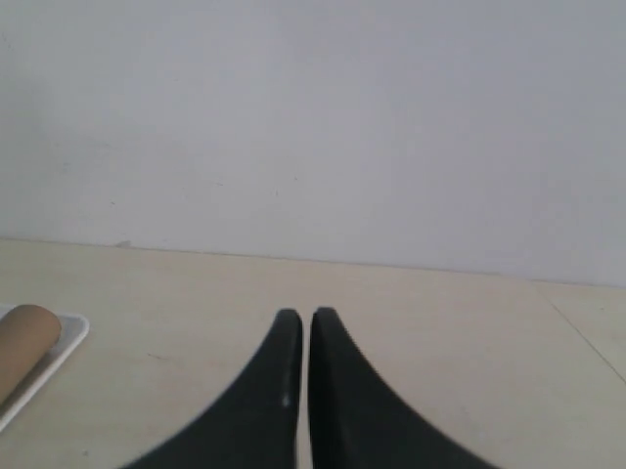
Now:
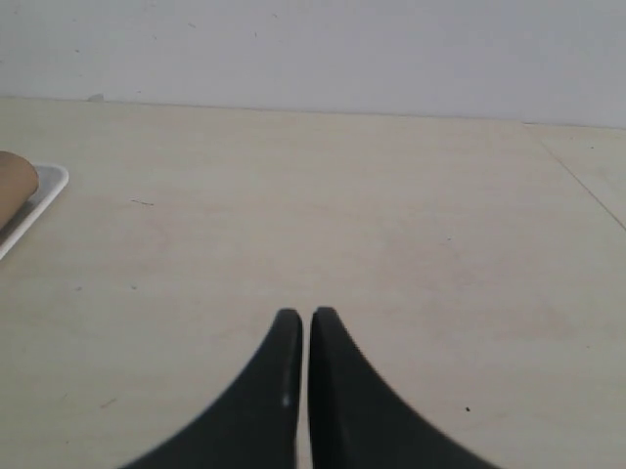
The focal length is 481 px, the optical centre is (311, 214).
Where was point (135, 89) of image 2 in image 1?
[161, 236]
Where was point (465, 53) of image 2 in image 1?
[467, 212]
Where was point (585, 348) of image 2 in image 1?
out of view
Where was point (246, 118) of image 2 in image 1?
[262, 266]
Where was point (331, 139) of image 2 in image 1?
[342, 289]
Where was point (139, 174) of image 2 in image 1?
[156, 323]
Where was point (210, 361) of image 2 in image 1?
out of view
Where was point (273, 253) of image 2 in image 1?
hidden
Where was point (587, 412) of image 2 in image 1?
out of view
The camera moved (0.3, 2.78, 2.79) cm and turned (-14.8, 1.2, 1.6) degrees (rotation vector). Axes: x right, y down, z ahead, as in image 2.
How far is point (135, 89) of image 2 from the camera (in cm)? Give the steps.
In image 1: (161, 236)
Lens distortion: small
Without the rotation = (161, 236) rotated by (14.8, -1.2, -1.6) degrees = (145, 114)
Parallax in y = 114 − 89 = 25 px
Pixels from centre = 114 − 214 = -100 px
Depth = (focal length × move down − pixels from centre × move ahead) ÷ parallax = (481 × 2.78 − (-100) × 2.79) ÷ 25 = (1337.18 − (-279)) ÷ 25 = 1616.18 ÷ 25 = 64.6 cm
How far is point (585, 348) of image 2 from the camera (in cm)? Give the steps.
In image 1: out of view, so can't triangulate
Depth by eye ≈ 34.4 cm
